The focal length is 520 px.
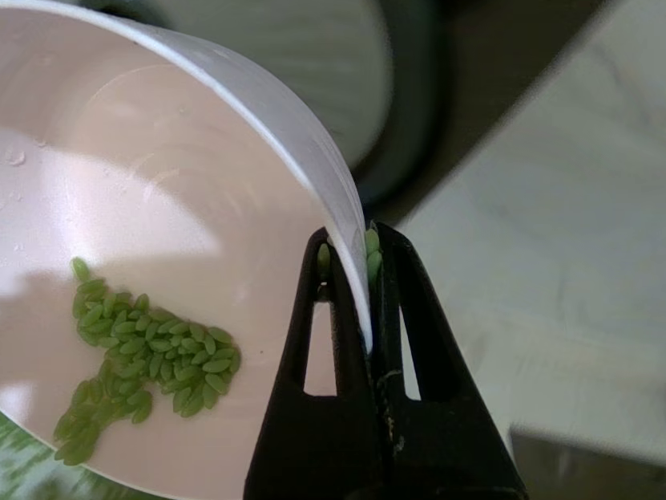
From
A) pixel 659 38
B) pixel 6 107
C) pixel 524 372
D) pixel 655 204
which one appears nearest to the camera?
pixel 6 107

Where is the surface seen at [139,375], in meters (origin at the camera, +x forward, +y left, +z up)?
(0.195, 0.075, -0.048)

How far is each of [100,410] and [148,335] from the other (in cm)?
3.3

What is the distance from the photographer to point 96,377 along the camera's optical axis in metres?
0.196

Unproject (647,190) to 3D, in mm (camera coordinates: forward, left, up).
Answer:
(419, -249, 47)

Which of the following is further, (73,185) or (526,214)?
(526,214)

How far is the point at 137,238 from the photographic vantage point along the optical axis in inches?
7.83

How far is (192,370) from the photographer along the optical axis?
194 mm

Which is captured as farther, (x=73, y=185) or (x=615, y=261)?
(x=615, y=261)

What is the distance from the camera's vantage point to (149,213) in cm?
19.5

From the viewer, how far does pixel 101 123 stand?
0.580 feet

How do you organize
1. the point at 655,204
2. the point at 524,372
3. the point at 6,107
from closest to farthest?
the point at 6,107 < the point at 655,204 < the point at 524,372

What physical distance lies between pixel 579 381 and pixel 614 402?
45 mm

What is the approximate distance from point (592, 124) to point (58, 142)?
35.2 cm

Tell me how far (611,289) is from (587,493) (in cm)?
19.8

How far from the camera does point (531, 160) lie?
0.406m

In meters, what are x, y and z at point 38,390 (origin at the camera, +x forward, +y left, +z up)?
(0.185, 0.110, -0.052)

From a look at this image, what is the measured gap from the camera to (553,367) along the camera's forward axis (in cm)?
56.9

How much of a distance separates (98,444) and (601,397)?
54.8 cm

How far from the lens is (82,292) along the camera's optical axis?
0.201 meters

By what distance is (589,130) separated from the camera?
38.3 centimetres

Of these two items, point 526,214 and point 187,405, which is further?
point 526,214

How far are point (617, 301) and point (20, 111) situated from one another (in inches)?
20.44
